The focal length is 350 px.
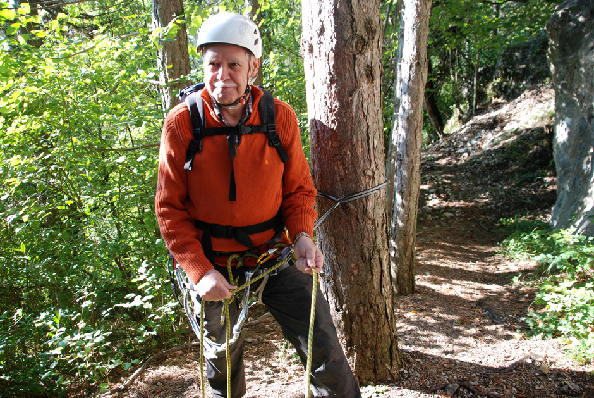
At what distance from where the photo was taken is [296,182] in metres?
2.04

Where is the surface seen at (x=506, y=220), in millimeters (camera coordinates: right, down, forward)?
(4296, 441, 7262)

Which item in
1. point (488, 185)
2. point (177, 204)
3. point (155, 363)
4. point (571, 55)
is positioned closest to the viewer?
point (177, 204)

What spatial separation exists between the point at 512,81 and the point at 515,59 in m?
0.68

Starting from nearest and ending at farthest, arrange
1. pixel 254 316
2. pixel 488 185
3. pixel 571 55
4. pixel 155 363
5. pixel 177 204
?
pixel 177 204 → pixel 155 363 → pixel 254 316 → pixel 571 55 → pixel 488 185

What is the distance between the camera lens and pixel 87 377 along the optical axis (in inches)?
125

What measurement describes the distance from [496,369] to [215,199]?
8.31ft

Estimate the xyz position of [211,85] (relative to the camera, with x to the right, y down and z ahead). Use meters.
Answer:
(-0.44, -0.59, 1.84)

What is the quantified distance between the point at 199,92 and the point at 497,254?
5.96 metres

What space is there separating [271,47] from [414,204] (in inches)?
128

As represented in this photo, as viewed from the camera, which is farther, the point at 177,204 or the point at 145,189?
the point at 145,189

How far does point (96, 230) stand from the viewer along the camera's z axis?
11.6 feet

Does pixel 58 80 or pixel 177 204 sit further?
pixel 58 80

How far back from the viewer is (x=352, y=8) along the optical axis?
7.04 ft

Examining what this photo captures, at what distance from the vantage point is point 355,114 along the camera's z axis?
7.44 ft

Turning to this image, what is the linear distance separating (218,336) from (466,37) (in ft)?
36.6

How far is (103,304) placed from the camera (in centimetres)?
383

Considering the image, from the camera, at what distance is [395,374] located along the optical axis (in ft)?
8.63

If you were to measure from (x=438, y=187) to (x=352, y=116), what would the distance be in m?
7.79

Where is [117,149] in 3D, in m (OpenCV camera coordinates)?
(-1.93, -0.53, 3.81)

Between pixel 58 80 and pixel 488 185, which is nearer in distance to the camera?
pixel 58 80

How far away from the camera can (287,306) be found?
6.70 feet

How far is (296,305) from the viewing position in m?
2.02
